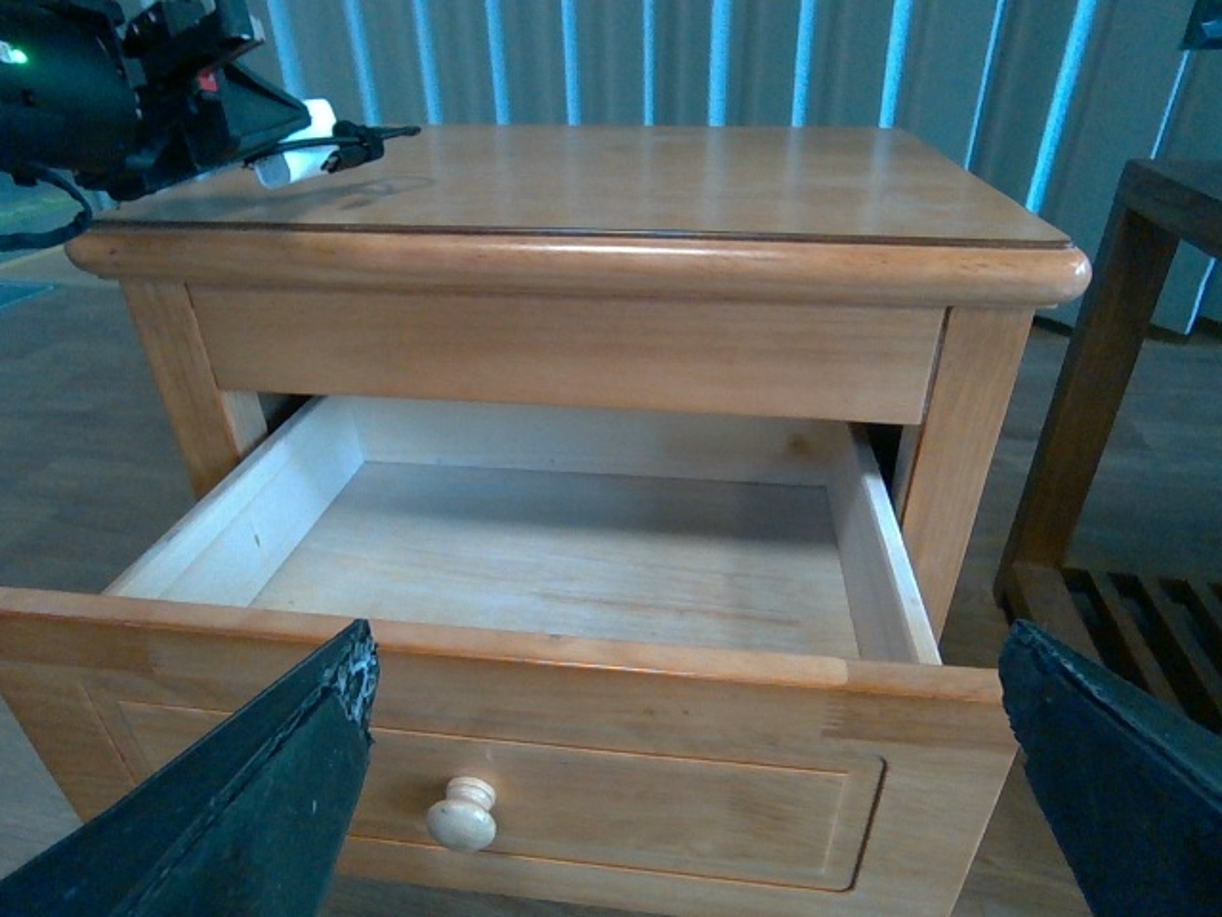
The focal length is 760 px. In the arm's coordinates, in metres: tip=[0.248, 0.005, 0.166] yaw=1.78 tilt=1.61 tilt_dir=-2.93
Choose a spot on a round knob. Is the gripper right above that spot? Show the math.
Round knob: pixel (463, 812)
Where the gripper would land: below the picture
Gap right in the picture ≈ -0.065 m
Gap up in the picture ≈ 0.099 m
Picture right, in the arm's axes = (cos(yaw), sin(yaw)) = (cos(1.78), sin(1.78)) = (-0.208, 0.978)
Picture up, in the arm's axes = (-sin(yaw), cos(yaw)) = (-0.978, -0.208)
Move = gap right · picture right + gap up · picture up = -0.065 · (-0.208, 0.978) + 0.099 · (-0.978, -0.208) = (-0.083, -0.084) m
New position = tip + move = (0.248, 0.005) + (-0.083, -0.084) = (0.165, -0.079) m
Length of the move = √((-0.083)² + (-0.084)²) = 0.118 m
Lined up (within 0.02 m)? 0.118 ≥ 0.02, so no
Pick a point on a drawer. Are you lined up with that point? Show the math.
Drawer: pixel (571, 556)
Where the gripper would land: below the picture
Gap right in the picture ≈ -0.040 m
Gap up in the picture ≈ 0.304 m
Picture right, in the arm's axes = (cos(yaw), sin(yaw)) = (cos(1.78), sin(1.78)) = (-0.208, 0.978)
Picture up, in the arm's axes = (-sin(yaw), cos(yaw)) = (-0.978, -0.208)
Move = gap right · picture right + gap up · picture up = -0.040 · (-0.208, 0.978) + 0.304 · (-0.978, -0.208) = (-0.289, -0.102) m
New position = tip + move = (0.248, 0.005) + (-0.289, -0.102) = (-0.041, -0.097) m
Length of the move = √((-0.289)² + (-0.102)²) = 0.306 m
Lined up (within 0.02 m)? 0.306 ≥ 0.02, so no
